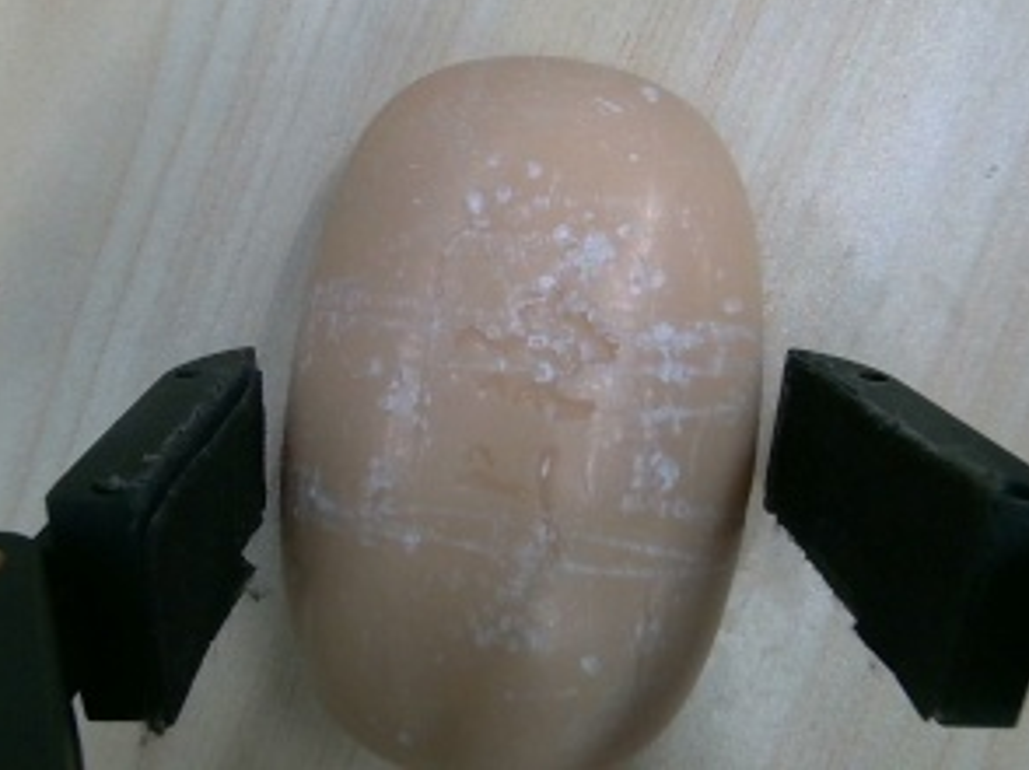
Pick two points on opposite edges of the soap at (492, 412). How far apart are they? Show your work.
True size ~ 4.8 cm
Endpoints: (290, 401), (755, 427)
Size in the image = sqrt((755 - 290)**2 + (427 - 401)**2) = 466 px
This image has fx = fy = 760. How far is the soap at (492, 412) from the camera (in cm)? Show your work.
Depth = focal length * true size / size in the image = 760 * 4.8 / 466 = 7.8 cm
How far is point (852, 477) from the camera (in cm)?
7.9
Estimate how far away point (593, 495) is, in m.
0.084
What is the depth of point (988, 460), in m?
0.067
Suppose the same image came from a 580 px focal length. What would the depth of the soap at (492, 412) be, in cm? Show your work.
Depth = focal length * true size / size in the image = 580 * 4.8 / 466 = 6.0 cm
